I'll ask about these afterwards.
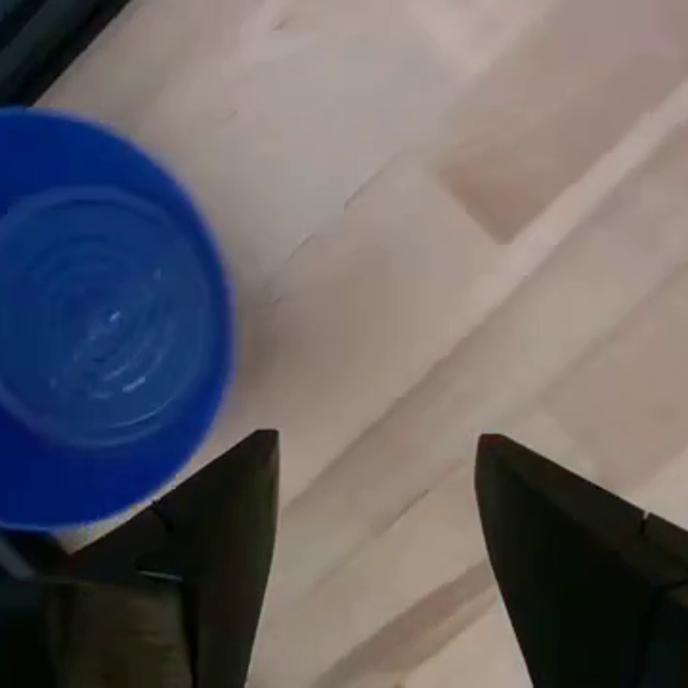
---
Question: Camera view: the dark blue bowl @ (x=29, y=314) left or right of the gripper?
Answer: To center on the dark blue bowl @ (x=29, y=314), the arm must translate left.

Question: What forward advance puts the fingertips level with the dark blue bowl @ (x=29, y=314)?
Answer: Only counting the approach direction, the dark blue bowl @ (x=29, y=314) is forward of the fingertip plane by 0.105 meters.

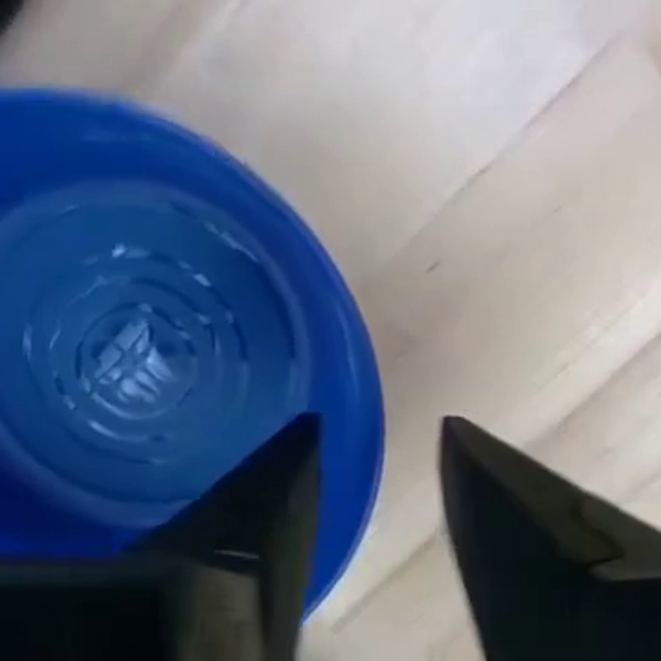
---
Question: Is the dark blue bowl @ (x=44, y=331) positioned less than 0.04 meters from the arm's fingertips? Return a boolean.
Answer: false

